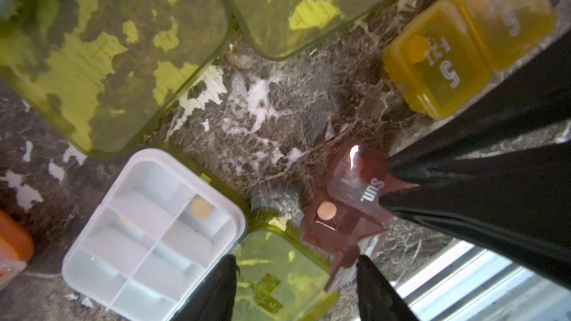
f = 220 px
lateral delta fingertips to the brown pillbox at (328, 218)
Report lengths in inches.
right 0.6 in
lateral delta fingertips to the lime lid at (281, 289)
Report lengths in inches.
left 0.4 in
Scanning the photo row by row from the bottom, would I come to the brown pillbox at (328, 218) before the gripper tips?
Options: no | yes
no
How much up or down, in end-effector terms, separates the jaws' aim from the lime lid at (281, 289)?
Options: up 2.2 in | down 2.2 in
down 2.2 in
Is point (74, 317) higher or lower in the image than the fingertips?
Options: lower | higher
lower
